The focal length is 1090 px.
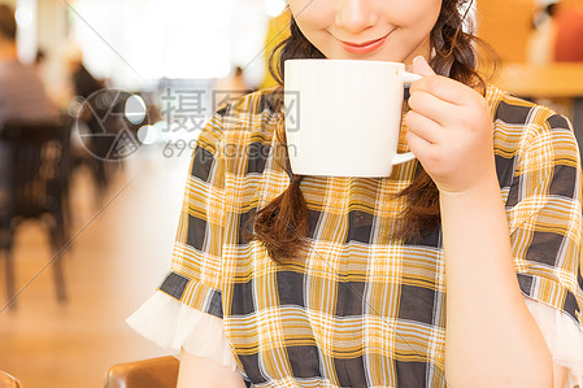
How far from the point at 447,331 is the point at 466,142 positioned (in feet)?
0.50

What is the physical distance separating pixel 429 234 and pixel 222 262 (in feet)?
0.60

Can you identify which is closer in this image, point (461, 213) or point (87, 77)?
point (461, 213)

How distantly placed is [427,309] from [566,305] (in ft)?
0.35

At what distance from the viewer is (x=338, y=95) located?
2.44 feet

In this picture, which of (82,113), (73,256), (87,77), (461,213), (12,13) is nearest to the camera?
(461,213)

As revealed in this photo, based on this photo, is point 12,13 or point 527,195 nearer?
point 527,195

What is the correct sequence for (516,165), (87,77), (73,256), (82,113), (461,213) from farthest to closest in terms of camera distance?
(73,256), (87,77), (82,113), (516,165), (461,213)

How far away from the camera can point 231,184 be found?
0.98 m

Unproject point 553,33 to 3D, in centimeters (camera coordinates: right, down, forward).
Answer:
(174, -108, 738)

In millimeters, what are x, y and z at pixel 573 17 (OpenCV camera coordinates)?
(1630, -1029, 6440)

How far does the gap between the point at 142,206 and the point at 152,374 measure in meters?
0.16

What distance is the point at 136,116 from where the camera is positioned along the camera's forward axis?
923 millimetres

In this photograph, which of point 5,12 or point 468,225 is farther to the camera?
point 5,12

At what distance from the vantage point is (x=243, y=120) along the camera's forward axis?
1015 millimetres

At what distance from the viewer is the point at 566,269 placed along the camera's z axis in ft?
2.79

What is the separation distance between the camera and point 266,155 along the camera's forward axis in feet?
3.26

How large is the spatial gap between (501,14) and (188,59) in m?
0.30

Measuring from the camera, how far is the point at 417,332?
884 mm

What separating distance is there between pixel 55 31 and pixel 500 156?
61 centimetres

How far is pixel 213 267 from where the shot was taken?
0.96m

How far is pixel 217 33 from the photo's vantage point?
0.99 m

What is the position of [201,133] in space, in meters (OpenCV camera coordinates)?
(-0.08, -0.06, 1.00)
